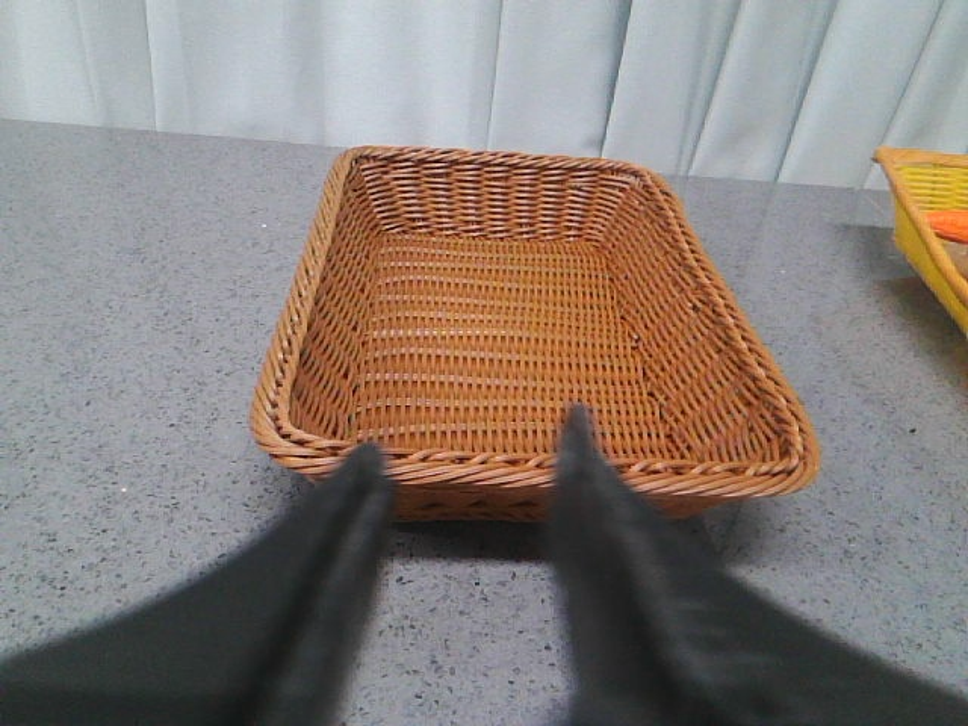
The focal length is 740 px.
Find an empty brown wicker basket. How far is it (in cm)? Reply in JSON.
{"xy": [531, 468], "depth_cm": 29.1}
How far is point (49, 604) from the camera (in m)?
0.30
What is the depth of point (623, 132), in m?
0.73
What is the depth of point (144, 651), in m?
0.07
